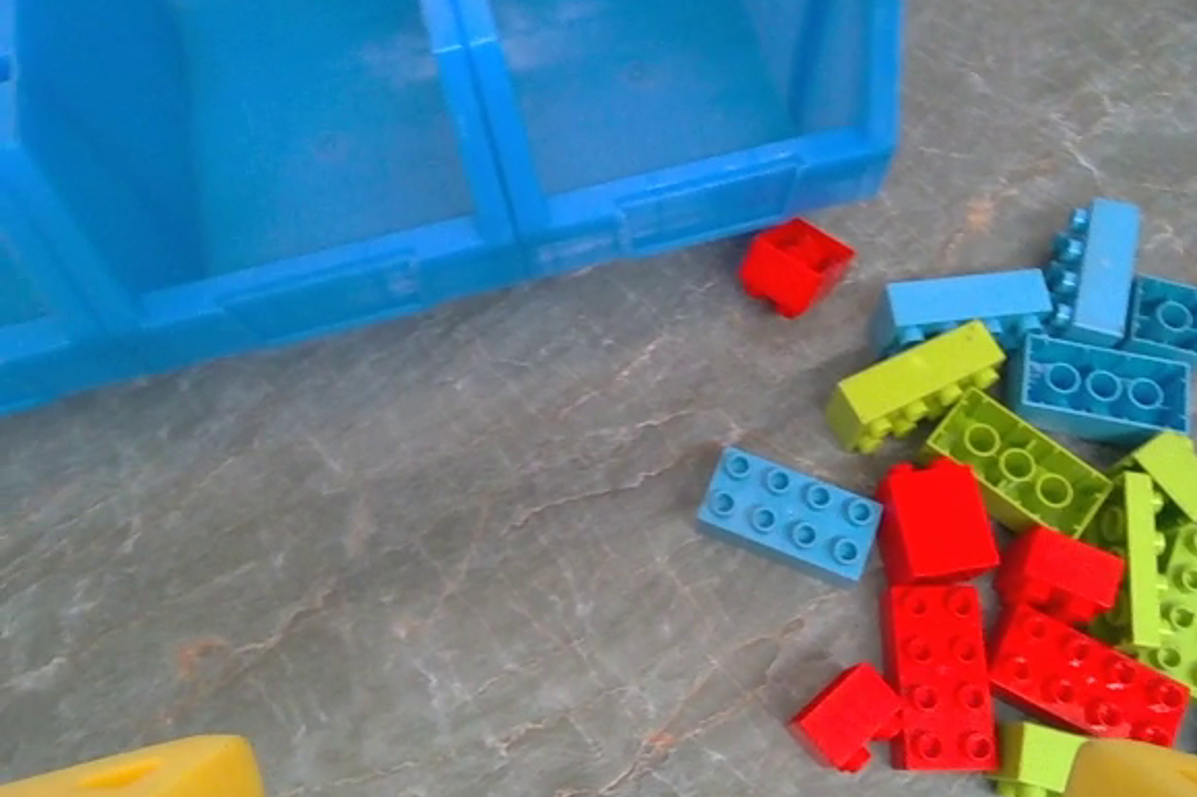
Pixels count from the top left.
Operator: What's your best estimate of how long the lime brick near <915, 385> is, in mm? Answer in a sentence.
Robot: From one end to the other, the lime brick near <915, 385> is roughly 70 mm.
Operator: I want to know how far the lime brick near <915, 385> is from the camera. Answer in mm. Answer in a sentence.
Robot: Relative to the camera, the lime brick near <915, 385> sits at a depth of 308 mm.
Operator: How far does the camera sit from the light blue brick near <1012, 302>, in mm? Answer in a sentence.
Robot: The camera sees the light blue brick near <1012, 302> at a depth of 319 mm.
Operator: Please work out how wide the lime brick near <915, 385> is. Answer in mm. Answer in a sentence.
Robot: To grasp the lime brick near <915, 385>, the gripper must open about 26 mm.
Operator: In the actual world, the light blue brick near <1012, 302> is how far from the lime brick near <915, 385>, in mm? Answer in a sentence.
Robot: A straight line from the light blue brick near <1012, 302> to the lime brick near <915, 385> would be 55 mm long.
